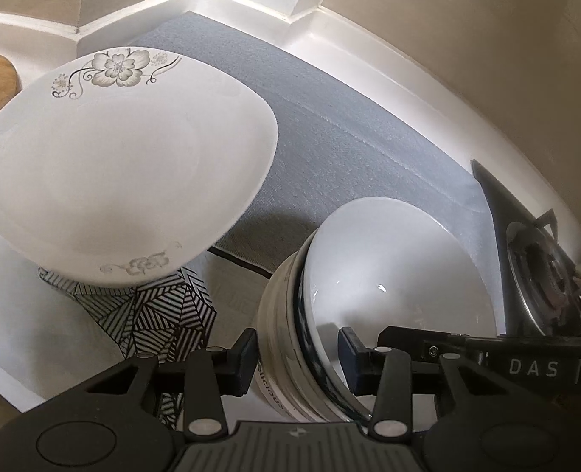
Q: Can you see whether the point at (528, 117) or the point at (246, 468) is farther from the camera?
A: The point at (528, 117)
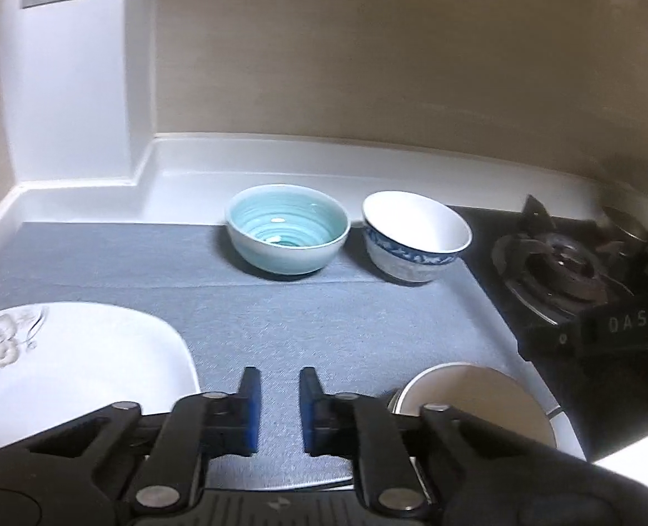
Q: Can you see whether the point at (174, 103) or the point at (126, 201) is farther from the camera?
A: The point at (174, 103)
